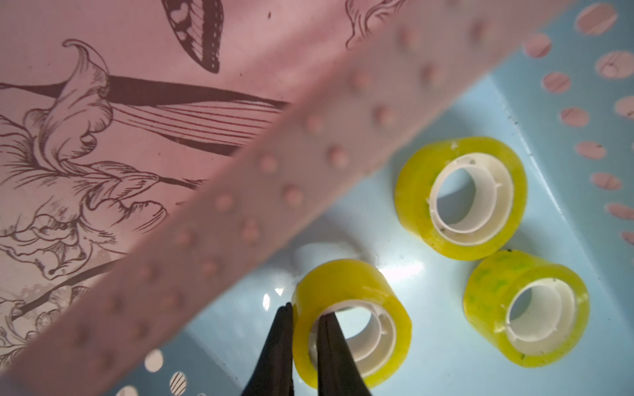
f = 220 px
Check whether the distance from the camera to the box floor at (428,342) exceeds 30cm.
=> Nope.
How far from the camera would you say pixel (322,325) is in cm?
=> Approx. 8.0cm.
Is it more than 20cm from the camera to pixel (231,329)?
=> Nope.
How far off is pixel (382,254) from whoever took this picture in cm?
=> Approx. 11.5cm.
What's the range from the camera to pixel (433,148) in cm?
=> Approx. 9.9cm.
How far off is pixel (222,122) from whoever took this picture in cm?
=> Approx. 10.2cm.
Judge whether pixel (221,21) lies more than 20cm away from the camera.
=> Nope.
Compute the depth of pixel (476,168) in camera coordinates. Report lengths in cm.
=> Approx. 9.8cm.
